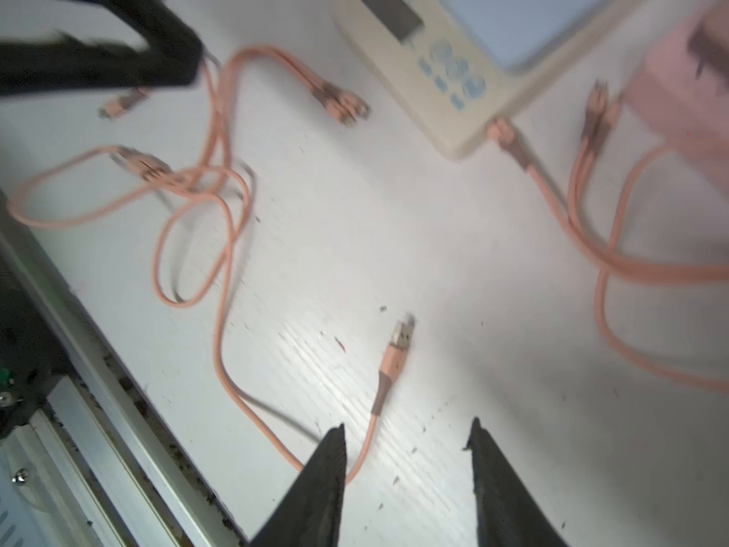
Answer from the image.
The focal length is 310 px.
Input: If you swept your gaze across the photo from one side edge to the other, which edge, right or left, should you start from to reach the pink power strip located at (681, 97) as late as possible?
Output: left
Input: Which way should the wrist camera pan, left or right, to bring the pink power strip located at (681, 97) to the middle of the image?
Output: right
